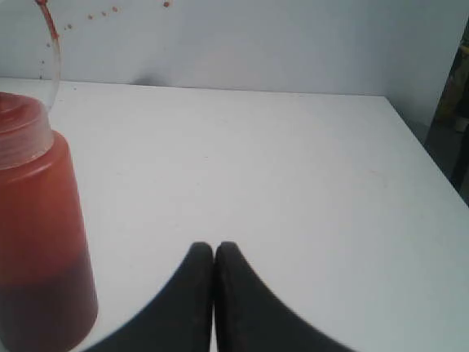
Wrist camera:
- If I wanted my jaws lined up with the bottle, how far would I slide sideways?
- 10.1 cm left
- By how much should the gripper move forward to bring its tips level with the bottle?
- 9.4 cm
